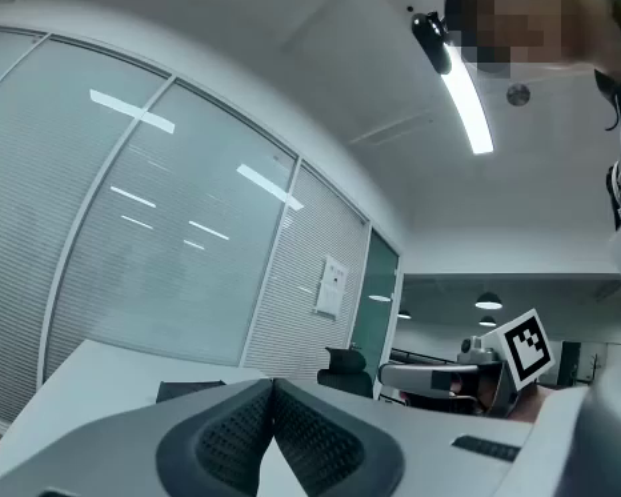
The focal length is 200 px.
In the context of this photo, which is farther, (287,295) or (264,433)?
(287,295)

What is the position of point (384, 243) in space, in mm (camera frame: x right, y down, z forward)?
(1103, -94, 3029)

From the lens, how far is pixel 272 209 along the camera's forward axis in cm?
154.3

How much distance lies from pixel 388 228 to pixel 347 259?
49.36 inches

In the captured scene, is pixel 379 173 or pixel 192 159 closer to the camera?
pixel 192 159

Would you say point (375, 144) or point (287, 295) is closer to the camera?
point (287, 295)

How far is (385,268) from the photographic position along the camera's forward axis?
3031 mm

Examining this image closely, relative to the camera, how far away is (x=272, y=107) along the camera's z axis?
1.74 metres

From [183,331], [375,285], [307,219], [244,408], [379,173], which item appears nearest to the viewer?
[244,408]

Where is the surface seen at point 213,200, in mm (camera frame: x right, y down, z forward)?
(-607, -326, 1207)

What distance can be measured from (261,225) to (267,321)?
0.71 meters

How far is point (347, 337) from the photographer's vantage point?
208.9 centimetres

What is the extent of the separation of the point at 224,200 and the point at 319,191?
1.01m

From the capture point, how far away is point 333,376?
1.15 m

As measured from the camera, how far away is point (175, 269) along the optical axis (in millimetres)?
974

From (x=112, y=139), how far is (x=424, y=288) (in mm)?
4924

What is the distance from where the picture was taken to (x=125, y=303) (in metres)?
0.75

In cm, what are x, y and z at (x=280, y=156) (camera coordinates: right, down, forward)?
(-23.6, -79.4, 168.6)

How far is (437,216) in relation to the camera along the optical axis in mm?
3465

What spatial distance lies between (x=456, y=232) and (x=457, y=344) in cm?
216.9

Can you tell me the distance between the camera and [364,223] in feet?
8.48

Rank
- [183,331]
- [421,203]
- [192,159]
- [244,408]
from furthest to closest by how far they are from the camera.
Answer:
[421,203] > [192,159] > [183,331] > [244,408]

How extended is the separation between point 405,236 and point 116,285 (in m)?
3.97
